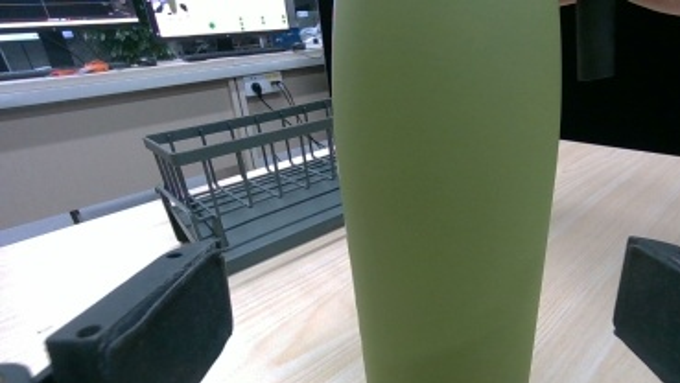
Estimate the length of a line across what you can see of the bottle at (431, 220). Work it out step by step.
Actual size ≈ 6.0 cm
Edges: (345, 220), (548, 220)
Size in pixels = 548 − 345 = 203 px
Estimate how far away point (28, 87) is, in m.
1.245
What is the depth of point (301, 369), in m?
0.224
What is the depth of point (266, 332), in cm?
25.4
